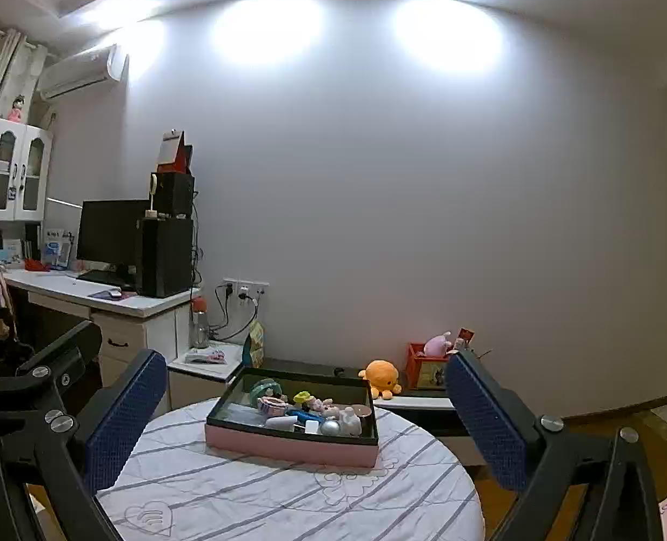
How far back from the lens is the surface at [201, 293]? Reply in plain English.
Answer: It's about 166 centimetres away.
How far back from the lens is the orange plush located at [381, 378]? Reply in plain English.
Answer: It's about 135 centimetres away.
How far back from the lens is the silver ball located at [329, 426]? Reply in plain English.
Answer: It's about 49 centimetres away.
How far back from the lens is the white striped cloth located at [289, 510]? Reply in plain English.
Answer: It's about 36 centimetres away.
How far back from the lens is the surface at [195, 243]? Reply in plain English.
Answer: It's about 167 centimetres away.
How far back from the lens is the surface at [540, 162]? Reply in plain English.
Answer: It's about 151 centimetres away.
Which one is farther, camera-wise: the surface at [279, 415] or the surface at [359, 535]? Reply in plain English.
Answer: The surface at [279, 415].
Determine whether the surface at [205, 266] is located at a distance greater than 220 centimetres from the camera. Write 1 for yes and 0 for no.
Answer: 0
